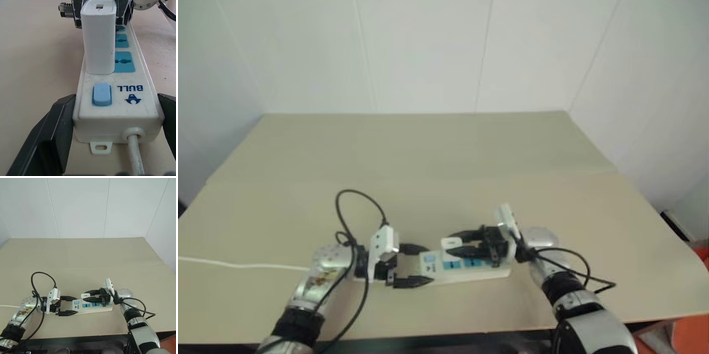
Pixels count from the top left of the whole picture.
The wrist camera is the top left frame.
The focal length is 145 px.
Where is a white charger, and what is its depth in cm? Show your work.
Pixel: (99, 36)
Edge pixels: (83, 37), (114, 37)
Span in pixels = 114 - 83 = 31 px
Actual span ~ 2.1 cm
Distance = focal length * actual span / span in pixels = 145 * 2.1 / 31 = 9.8 cm
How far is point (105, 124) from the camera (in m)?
0.089
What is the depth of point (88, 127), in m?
0.091
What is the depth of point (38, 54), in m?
0.184
